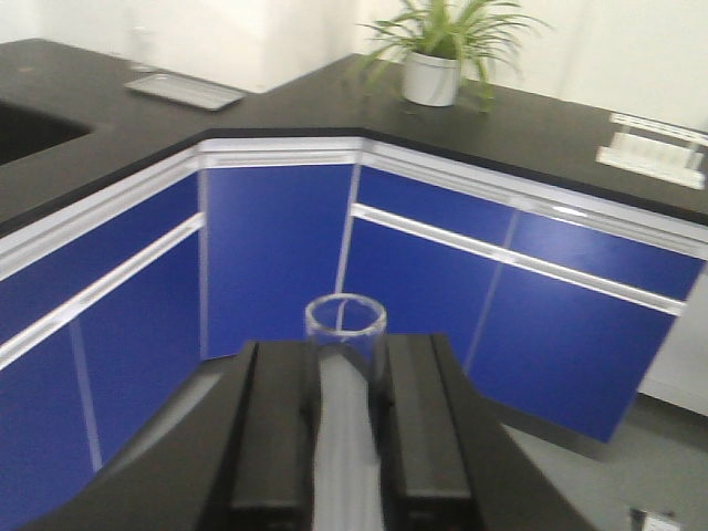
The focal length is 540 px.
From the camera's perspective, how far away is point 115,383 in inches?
44.57

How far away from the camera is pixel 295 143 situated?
124.4 cm

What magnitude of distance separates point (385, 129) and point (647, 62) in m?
0.937

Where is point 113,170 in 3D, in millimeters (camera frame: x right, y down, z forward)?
(-379, -117, 910)

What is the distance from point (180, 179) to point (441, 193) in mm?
596

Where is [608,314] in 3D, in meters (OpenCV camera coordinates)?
(0.630, 0.173, 1.297)

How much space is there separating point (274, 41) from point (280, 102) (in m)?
0.160

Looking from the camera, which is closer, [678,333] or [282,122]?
[282,122]

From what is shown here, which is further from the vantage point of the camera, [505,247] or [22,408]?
[505,247]

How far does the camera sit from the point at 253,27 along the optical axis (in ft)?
4.262

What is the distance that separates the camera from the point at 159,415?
4.541 ft

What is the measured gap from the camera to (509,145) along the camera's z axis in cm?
129.5

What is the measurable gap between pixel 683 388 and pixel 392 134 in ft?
4.084

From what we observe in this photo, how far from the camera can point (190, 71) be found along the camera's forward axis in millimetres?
1413

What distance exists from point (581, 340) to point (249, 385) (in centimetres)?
140.5

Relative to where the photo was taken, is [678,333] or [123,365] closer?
[123,365]

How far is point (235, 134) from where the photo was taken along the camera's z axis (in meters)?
1.160

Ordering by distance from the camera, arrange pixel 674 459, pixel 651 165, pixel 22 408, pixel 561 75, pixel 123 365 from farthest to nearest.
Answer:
pixel 561 75
pixel 674 459
pixel 651 165
pixel 123 365
pixel 22 408

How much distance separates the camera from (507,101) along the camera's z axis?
1.646 metres

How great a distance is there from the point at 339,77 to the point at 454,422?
1.600 m

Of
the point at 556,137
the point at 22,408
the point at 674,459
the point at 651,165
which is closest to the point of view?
the point at 22,408

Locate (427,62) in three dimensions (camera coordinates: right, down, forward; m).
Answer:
(0.222, -0.465, 1.420)

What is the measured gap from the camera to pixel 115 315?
3.500 ft
